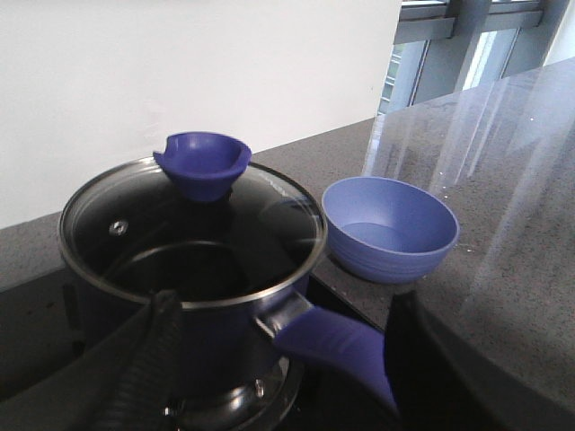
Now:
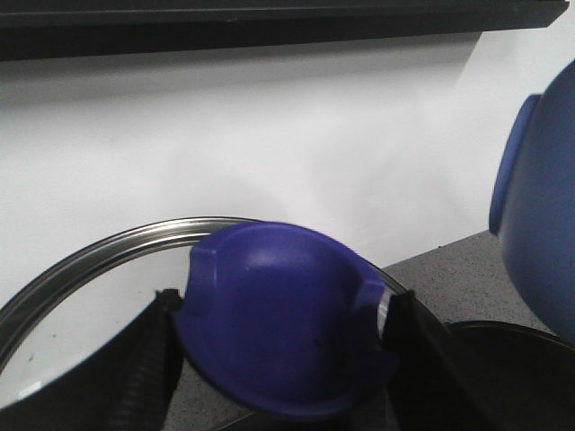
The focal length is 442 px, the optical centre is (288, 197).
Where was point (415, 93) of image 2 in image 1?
out of view
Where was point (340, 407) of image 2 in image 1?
moved
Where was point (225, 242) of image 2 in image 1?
moved
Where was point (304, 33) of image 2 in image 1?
out of view
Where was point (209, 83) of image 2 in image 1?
out of view
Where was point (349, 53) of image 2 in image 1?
out of view
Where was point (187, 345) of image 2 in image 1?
on the gripper
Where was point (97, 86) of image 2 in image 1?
out of view
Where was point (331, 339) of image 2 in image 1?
moved
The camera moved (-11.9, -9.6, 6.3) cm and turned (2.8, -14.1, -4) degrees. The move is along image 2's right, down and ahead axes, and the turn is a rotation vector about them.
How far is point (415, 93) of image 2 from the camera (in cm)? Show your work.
In image 1: out of view, so can't triangulate
Depth by eye ≈ 45.0 cm
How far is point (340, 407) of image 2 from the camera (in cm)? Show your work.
In image 1: it moved, so can't triangulate
Depth by eye ≈ 9.6 cm
